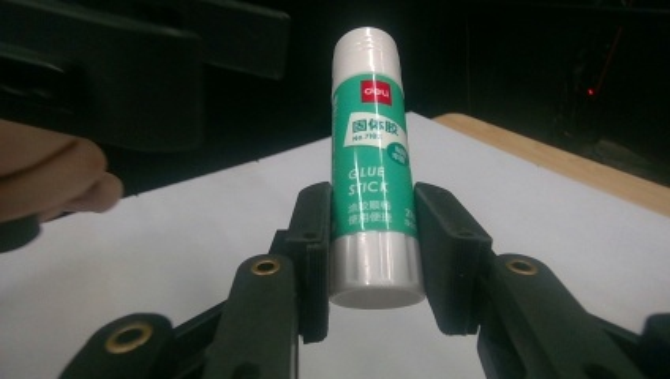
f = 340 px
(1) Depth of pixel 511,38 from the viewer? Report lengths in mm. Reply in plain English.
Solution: Estimated at 1194 mm.
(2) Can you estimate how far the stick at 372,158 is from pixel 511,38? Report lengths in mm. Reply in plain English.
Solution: Around 1366 mm, point to point.
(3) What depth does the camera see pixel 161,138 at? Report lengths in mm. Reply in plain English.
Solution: Depth: 64 mm.
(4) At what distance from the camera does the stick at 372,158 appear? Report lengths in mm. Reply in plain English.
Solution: Close to 87 mm.
